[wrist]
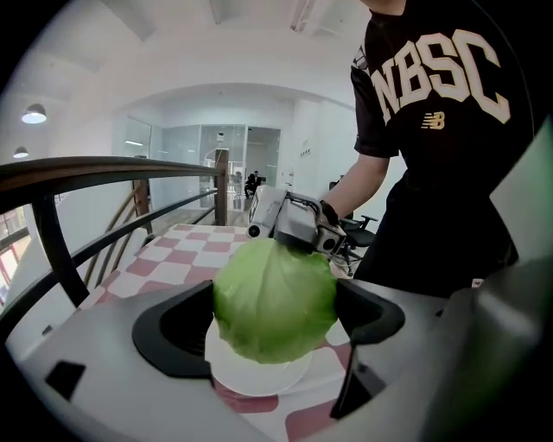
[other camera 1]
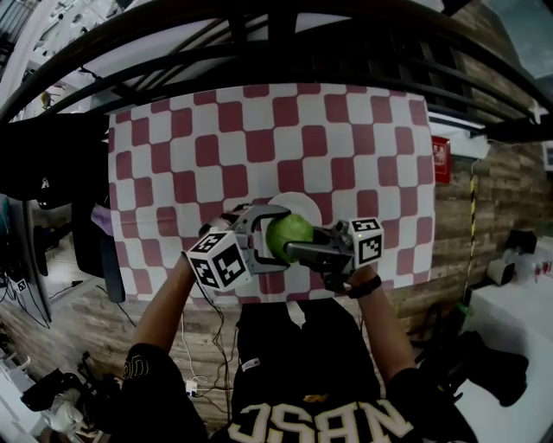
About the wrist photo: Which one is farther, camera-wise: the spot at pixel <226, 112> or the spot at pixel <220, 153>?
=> spot at pixel <226, 112>
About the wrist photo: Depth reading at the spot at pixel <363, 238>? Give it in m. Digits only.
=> 1.24
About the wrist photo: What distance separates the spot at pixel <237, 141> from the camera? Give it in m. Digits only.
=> 3.31
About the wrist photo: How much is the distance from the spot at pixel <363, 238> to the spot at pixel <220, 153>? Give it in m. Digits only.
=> 1.95
